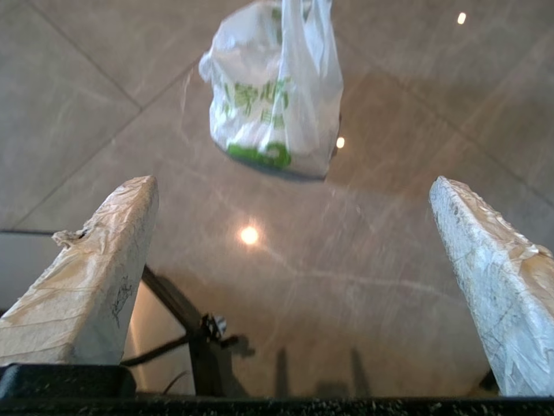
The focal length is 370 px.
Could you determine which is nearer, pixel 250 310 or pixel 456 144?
pixel 250 310

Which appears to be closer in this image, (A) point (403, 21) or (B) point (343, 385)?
(B) point (343, 385)

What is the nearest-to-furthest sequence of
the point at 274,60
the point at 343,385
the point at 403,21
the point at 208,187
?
the point at 274,60 → the point at 343,385 → the point at 208,187 → the point at 403,21

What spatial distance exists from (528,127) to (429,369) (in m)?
0.516

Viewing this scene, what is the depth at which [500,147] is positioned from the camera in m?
0.756

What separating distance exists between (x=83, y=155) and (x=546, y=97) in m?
0.958

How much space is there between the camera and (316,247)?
70.6 centimetres

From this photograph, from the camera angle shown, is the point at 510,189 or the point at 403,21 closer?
the point at 510,189

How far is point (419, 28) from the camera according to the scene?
2.692ft

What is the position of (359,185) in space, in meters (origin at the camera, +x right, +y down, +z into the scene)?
(0.159, -0.044, 0.735)

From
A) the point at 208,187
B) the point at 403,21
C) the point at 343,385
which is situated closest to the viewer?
the point at 343,385

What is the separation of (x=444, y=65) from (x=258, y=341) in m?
0.677

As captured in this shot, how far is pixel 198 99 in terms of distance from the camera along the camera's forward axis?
2.553 feet

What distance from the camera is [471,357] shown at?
2.173 feet

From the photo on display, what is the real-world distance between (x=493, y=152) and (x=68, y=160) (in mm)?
855

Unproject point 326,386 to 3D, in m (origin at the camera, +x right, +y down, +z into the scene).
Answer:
(0.085, 0.310, 0.650)

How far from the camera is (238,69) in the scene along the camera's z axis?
577 mm

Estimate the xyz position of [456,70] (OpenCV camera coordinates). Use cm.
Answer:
(37.5, -28.9, 79.7)

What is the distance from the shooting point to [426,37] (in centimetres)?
81.6

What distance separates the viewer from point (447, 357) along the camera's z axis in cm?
66.2

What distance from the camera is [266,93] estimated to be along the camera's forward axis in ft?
1.933

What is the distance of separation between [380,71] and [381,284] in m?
0.439

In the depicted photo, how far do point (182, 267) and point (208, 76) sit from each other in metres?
0.349
